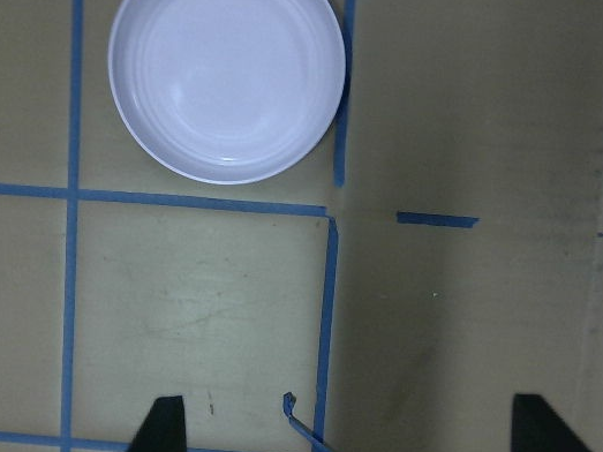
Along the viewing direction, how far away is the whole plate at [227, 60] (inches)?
18.3 inches.
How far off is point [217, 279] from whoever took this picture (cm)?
49.7 centimetres.
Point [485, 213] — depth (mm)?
480 millimetres.
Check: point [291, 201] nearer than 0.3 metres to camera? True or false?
False.
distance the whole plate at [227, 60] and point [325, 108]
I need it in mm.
97 millimetres.
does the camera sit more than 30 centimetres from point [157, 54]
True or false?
True.
